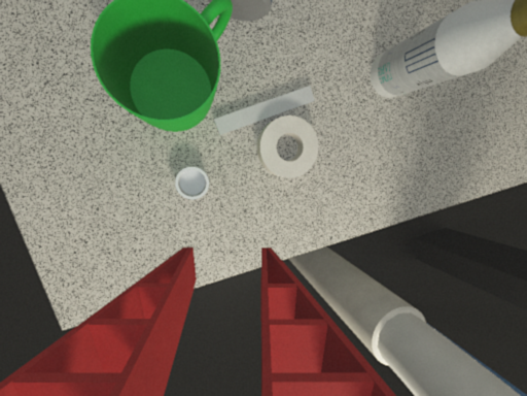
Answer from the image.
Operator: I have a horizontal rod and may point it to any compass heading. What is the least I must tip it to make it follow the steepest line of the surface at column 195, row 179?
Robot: Approximately 0°
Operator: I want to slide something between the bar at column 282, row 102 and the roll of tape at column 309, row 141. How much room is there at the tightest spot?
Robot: Approximately 0.4 cm
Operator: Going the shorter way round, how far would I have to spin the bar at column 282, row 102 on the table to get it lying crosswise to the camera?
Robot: Approximately 20°
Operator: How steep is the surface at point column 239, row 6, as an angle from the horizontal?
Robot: Approximately 90°
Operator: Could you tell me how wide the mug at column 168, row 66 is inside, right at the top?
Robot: Approximately 8.4 cm
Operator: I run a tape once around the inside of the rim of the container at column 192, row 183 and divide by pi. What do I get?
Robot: Approximately 2.9 cm
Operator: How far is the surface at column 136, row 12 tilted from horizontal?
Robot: Approximately 90°
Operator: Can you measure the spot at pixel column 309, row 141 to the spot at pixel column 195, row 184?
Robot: Approximately 13.8 cm
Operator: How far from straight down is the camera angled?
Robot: Approximately 16°
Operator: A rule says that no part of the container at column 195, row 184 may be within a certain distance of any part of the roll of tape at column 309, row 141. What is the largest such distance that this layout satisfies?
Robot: Approximately 6.3 cm
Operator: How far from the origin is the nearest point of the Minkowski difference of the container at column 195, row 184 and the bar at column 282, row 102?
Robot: Approximately 4.3 cm
